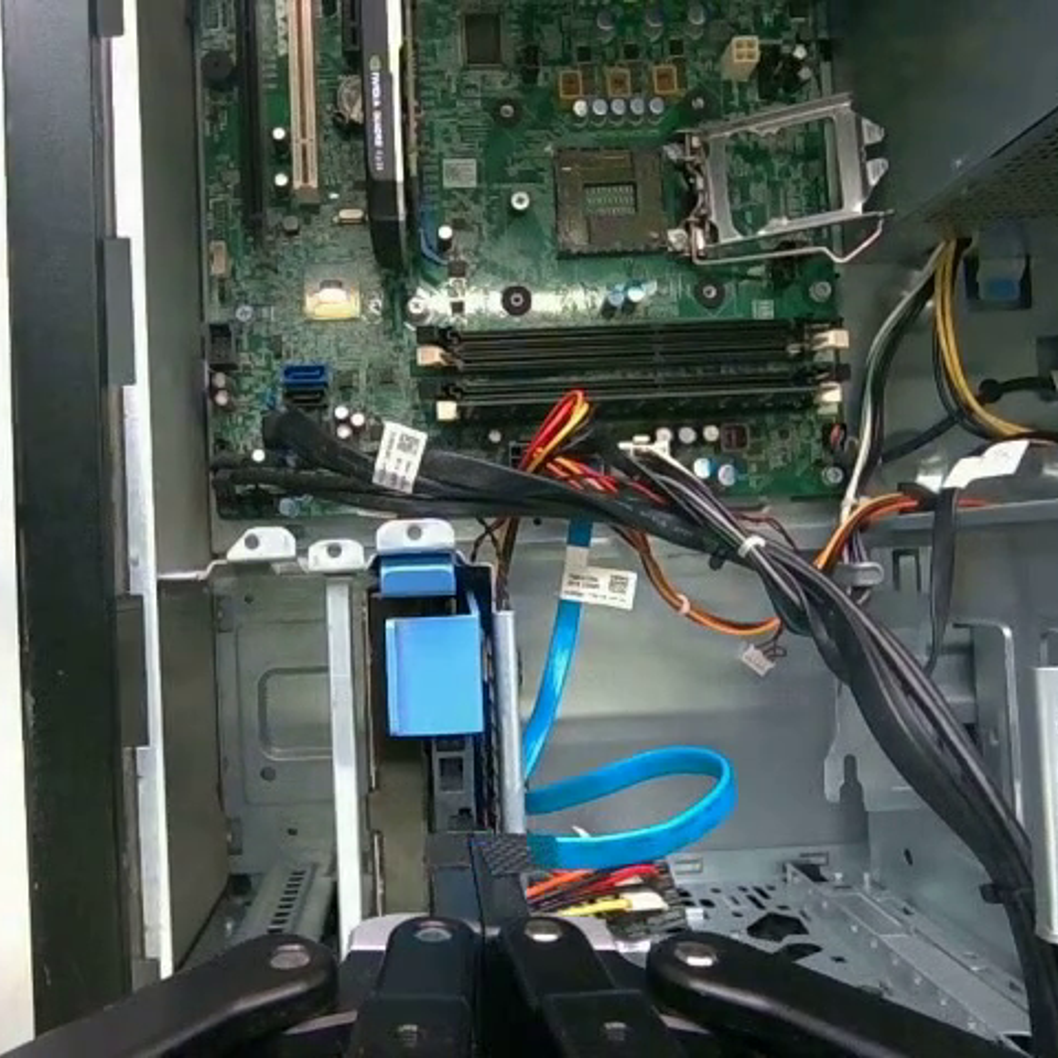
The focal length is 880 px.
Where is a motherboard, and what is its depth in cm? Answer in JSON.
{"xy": [481, 208], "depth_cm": 33.9}
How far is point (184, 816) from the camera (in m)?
0.278
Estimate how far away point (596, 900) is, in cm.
20.1
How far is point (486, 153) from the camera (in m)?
0.340
